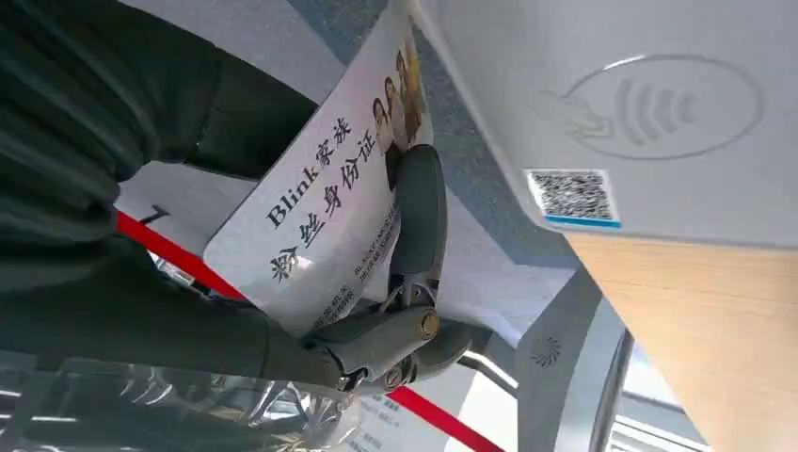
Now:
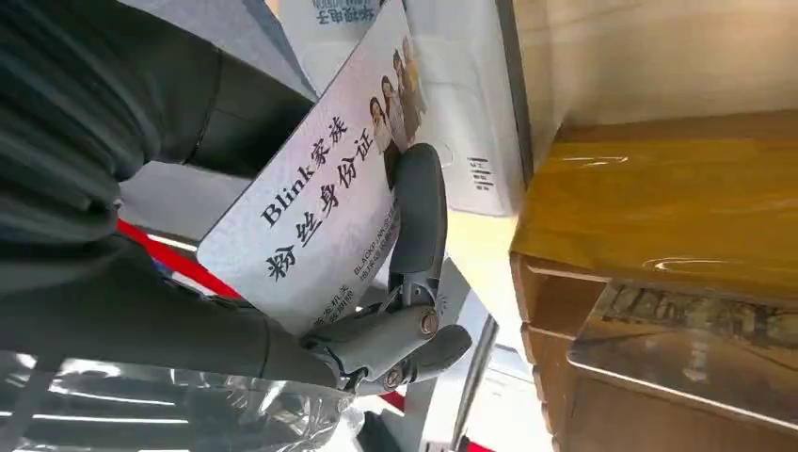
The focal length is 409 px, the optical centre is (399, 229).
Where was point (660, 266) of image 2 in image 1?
out of view
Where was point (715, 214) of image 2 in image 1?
out of view
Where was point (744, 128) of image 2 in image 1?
out of view
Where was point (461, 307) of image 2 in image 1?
[579, 353]
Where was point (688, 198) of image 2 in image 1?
out of view
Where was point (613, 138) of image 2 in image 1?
out of view
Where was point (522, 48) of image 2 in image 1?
out of view
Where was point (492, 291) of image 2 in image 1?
[684, 362]
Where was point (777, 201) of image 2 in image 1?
out of view
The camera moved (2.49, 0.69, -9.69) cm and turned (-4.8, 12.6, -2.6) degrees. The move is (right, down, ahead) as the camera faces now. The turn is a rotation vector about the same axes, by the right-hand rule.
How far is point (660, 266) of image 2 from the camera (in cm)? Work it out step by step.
Match in image 1: out of view, so can't triangulate
Depth by eye ≈ 12.4 cm
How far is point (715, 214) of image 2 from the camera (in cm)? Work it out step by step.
Match in image 1: out of view, so can't triangulate
Depth by eye ≈ 12.4 cm
